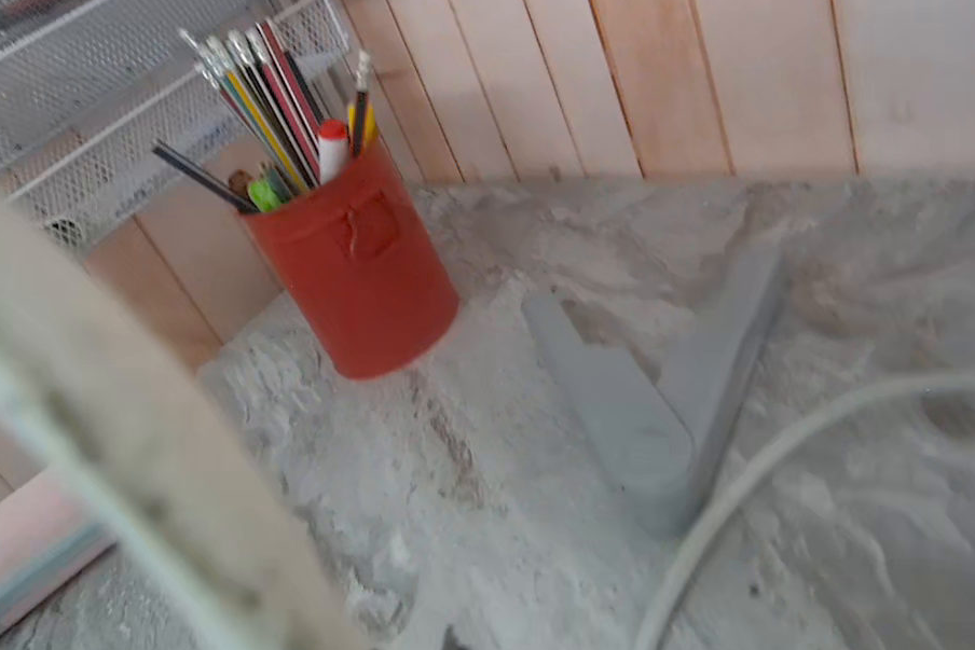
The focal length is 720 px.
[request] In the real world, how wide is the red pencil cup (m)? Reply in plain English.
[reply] In reality, the red pencil cup is 0.084 m wide.
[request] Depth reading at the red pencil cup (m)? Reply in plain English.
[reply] From the lens, the red pencil cup is about 0.396 m away.
